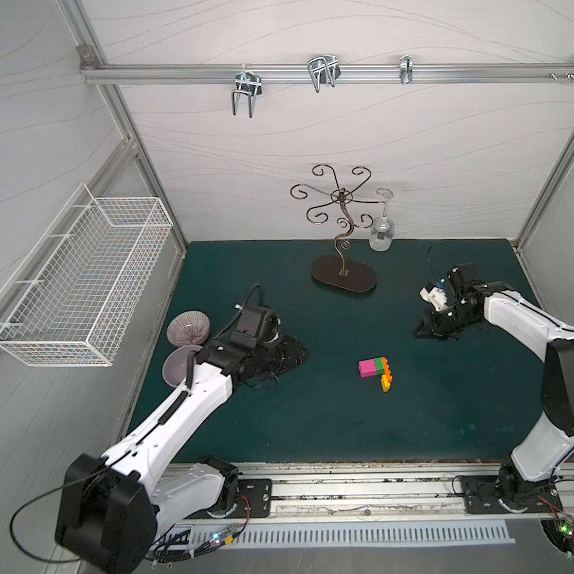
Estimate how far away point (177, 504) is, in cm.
51.9
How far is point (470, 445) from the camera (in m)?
0.821
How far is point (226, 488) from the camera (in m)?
0.652
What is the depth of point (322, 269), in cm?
114.3
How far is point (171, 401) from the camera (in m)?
0.494
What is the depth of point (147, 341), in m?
1.047
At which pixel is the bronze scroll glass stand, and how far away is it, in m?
(335, 271), 1.129 m
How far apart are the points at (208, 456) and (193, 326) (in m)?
0.409
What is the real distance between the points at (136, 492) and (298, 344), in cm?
40.4
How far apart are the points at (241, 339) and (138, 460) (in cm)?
24.7
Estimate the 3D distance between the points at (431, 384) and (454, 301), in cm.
24.0
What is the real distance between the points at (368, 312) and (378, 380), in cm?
17.7
